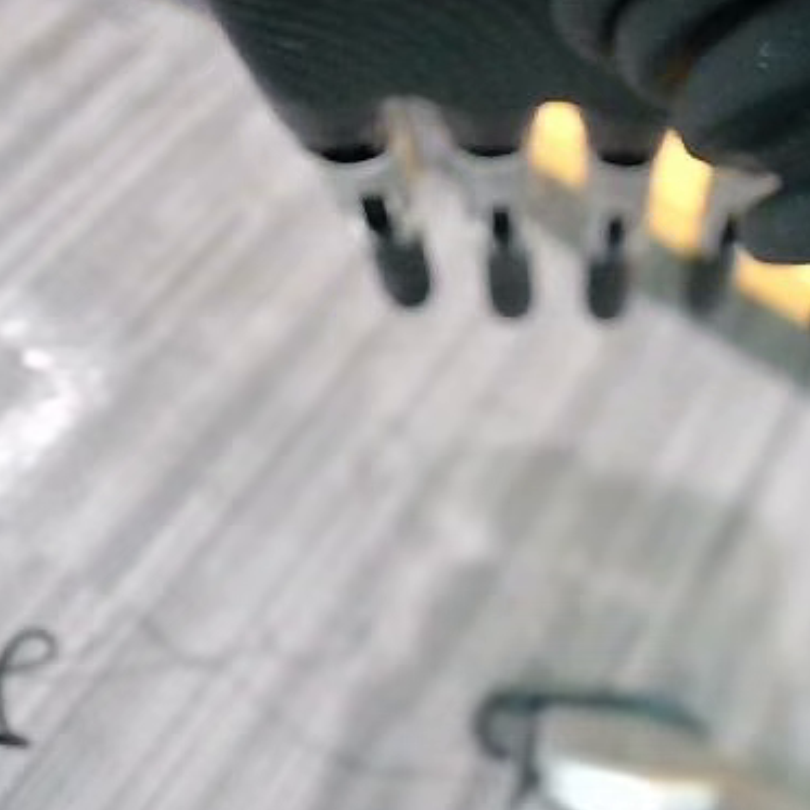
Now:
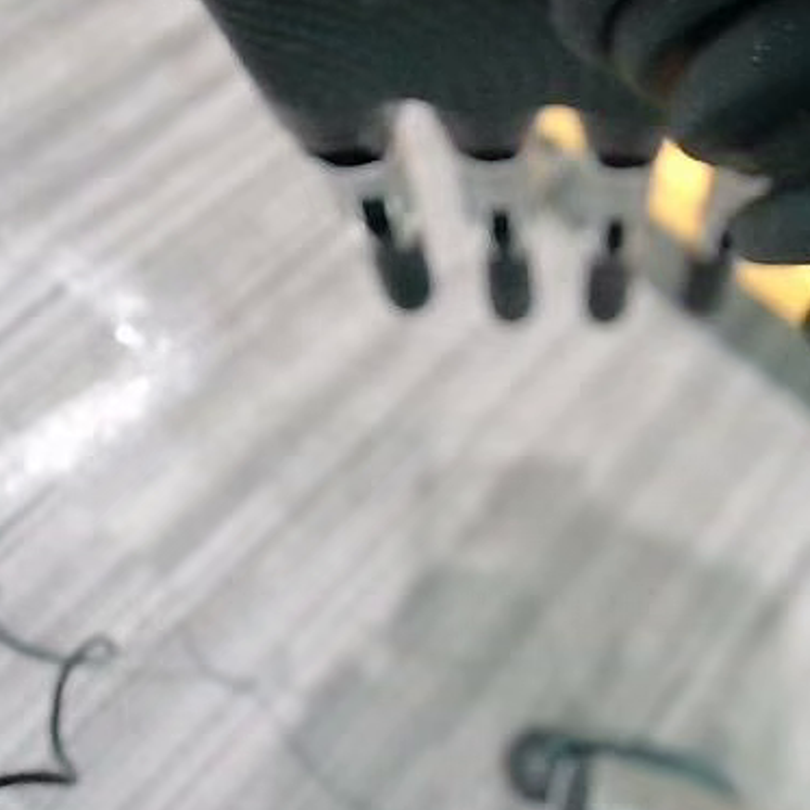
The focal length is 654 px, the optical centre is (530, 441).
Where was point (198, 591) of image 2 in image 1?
[143, 603]
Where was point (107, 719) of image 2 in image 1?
[69, 739]
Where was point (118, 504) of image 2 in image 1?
[49, 529]
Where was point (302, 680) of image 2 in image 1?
[260, 673]
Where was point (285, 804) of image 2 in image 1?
[258, 793]
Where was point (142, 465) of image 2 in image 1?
[67, 487]
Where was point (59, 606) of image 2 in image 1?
[7, 633]
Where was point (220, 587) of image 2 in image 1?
[165, 595]
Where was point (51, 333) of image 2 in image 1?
out of view
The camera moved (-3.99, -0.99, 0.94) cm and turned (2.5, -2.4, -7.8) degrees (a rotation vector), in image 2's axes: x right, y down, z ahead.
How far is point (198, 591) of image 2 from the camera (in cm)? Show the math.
Match in image 1: (143, 603)
Lens distortion: small
Corrected for the turn = (143, 603) rotated by (-2.5, 2.4, 7.8) degrees = (156, 578)
Disparity in x = 156 - 198 = -42 px
Pixels from centre = 156 - 530 = -374 px
Depth = (focal length · move right - pixels from centre · move ahead) / disparity = (654 · (-3.99) - (-374) · 0.94) / (-42) = (-2609.46 - (-351.56)) / (-42) = -2257.9 / (-42) = 53.8 cm
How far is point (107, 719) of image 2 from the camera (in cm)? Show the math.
Match in image 1: (69, 739)
Lens distortion: small
Corrected for the turn = (69, 739) rotated by (-2.5, 2.4, 7.8) degrees = (64, 701)
Disparity in x = 64 - 107 = -43 px
Pixels from centre = 64 - 530 = -466 px
Depth = (focal length · move right - pixels from centre · move ahead) / disparity = (654 · (-3.99) - (-466) · 0.94) / (-43) = (-2609.46 - (-438.04)) / (-43) = -2171.42 / (-43) = 50.5 cm
